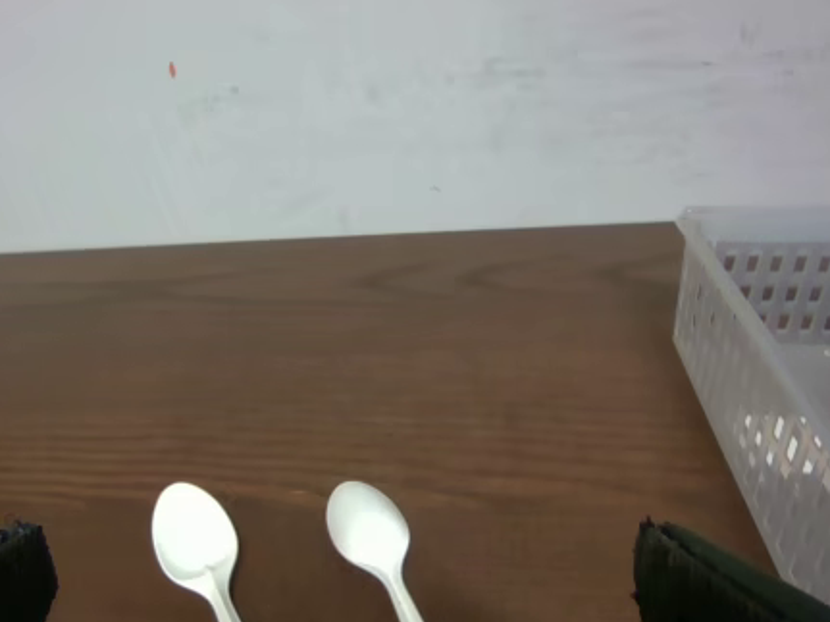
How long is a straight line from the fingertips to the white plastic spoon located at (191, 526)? 227 millimeters
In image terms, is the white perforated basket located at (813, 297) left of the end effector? no
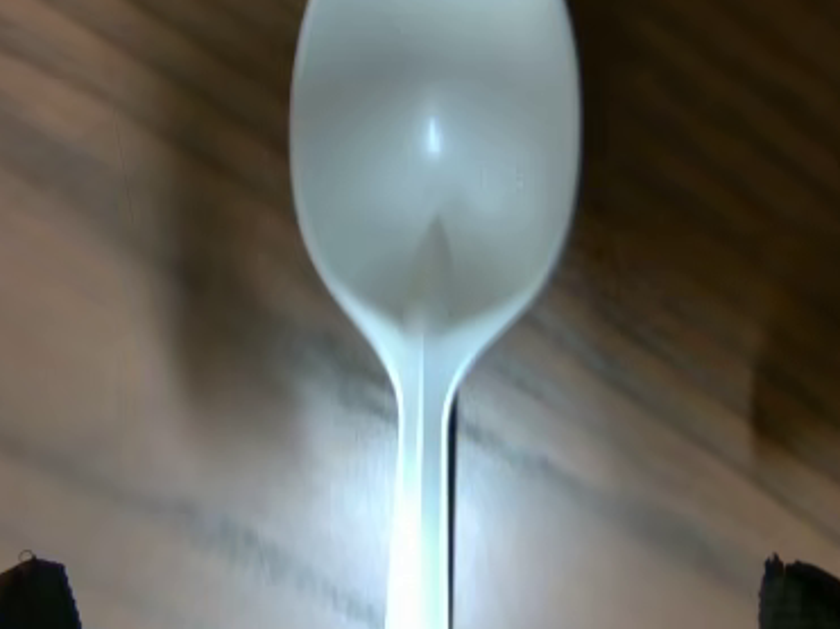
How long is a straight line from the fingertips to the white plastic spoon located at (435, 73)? 68 millimeters
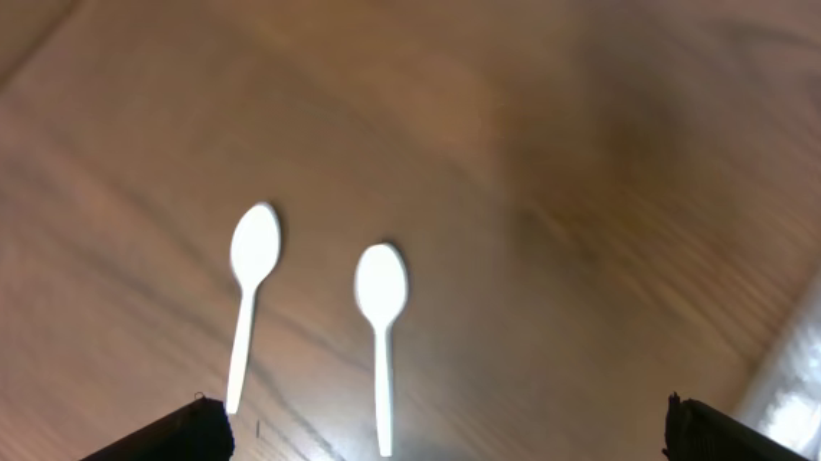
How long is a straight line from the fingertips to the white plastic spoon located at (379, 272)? 294 millimeters
